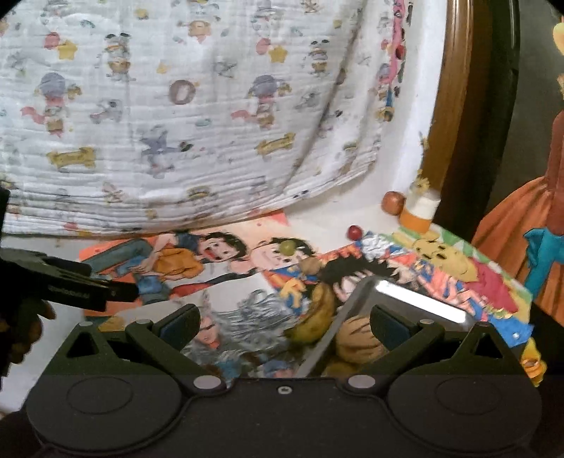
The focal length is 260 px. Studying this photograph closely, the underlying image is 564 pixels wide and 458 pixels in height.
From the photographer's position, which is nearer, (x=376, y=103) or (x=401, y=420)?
(x=401, y=420)

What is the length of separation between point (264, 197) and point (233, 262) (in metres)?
0.131

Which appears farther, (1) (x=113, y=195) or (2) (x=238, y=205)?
(2) (x=238, y=205)

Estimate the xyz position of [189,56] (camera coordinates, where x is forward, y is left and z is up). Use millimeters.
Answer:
(260, 122, 240)

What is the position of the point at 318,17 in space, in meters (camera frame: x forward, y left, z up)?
(0.306, -0.053, 0.363)

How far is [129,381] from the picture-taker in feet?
0.160

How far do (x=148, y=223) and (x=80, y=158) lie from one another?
5.73 inches

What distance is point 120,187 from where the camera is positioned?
30.6 cm

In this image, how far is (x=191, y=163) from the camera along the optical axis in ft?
1.134

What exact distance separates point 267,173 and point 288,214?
13.2cm

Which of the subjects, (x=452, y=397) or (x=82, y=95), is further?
(x=82, y=95)

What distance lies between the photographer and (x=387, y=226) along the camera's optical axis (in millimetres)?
592

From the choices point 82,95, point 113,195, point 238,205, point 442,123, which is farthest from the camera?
point 442,123

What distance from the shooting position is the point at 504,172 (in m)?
0.567

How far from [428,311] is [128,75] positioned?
524 mm

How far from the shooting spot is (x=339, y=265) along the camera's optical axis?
1.396ft

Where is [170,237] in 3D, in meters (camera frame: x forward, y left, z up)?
(0.400, 0.186, 0.010)

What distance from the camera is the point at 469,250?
52.5cm

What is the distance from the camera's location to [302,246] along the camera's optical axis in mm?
461

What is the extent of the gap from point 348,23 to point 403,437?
1.719 ft

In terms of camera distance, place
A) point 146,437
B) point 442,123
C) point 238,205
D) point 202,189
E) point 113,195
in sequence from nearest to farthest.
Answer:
point 146,437
point 113,195
point 202,189
point 238,205
point 442,123

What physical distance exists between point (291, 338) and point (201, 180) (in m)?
0.254

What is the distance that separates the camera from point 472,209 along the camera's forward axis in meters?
0.693
